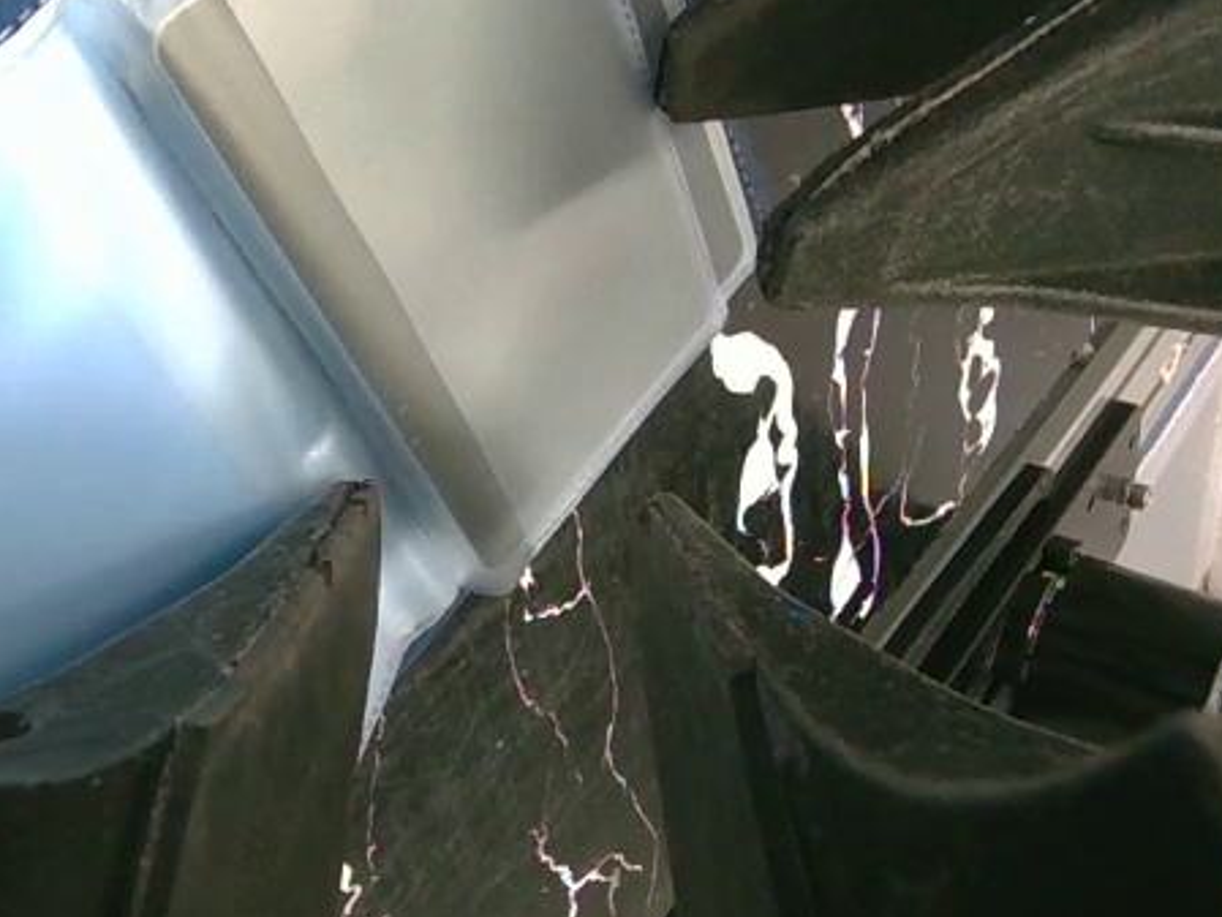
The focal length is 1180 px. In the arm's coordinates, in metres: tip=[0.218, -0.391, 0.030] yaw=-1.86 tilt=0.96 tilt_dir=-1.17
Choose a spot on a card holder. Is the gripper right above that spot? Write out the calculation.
Card holder: at (303, 235)
Where the gripper would land: (457, 499)
Offset right in the image ≈ -0.024 m
Offset up in the image ≈ 0.039 m
Image right, in the arm's axes = (cos(yaw), sin(yaw)) = (cos(-1.86), sin(-1.86)) = (-0.285, -0.958)
Image up, in the arm's axes = (-sin(yaw), cos(yaw)) = (0.958, -0.285)
Move = offset right × image right + offset up × image up = -0.024 × (-0.285, -0.958) + 0.039 × (0.958, -0.285) = (0.044, 0.012) m
Goal = tip + move = (0.218, -0.391) + (0.044, 0.012) = (0.262, -0.379) m
Length of the move = √(0.044² + 0.012²) = 0.046 m
Lined up (within 0.02 m)? 0.046 ≥ 0.02, so no
